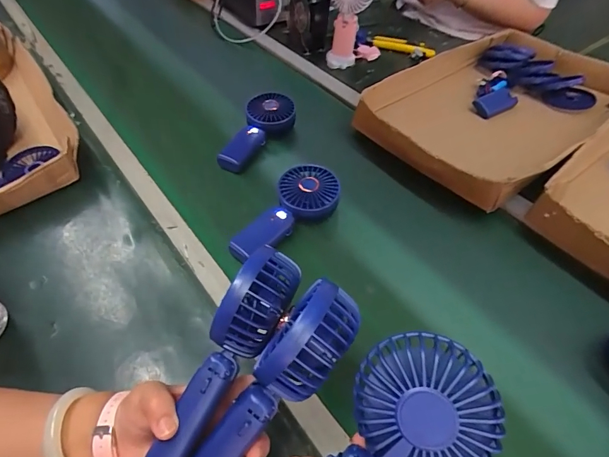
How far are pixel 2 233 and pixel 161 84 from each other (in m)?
0.480

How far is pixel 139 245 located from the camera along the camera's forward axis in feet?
1.578

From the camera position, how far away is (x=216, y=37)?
0.876 meters

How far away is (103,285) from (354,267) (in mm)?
316

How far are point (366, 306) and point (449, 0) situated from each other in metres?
0.939

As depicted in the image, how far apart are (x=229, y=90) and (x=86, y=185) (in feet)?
1.744

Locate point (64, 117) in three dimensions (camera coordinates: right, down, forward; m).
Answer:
(-0.369, -0.171, 0.556)

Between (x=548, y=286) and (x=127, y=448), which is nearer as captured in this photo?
(x=127, y=448)

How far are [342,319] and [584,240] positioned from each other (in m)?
0.416

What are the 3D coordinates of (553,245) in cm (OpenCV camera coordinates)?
(34.3, 2.4, 55.4)

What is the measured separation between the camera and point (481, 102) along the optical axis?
0.719 meters

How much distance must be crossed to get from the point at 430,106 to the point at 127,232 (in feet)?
2.130

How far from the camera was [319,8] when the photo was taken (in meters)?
0.799

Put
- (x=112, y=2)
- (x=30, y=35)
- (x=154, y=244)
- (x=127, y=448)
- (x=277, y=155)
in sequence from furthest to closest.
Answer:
1. (x=112, y=2)
2. (x=30, y=35)
3. (x=277, y=155)
4. (x=154, y=244)
5. (x=127, y=448)

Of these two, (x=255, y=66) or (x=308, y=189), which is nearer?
(x=308, y=189)

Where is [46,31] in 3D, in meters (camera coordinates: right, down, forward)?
(-0.654, -0.497, 0.913)

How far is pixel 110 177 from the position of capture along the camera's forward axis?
1.797 ft

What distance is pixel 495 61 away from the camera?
2.768ft

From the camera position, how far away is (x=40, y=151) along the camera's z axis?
1.795 ft

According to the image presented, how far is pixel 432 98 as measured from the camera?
815 millimetres

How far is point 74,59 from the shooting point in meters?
0.911

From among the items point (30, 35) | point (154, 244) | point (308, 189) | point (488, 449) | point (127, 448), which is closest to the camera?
point (488, 449)
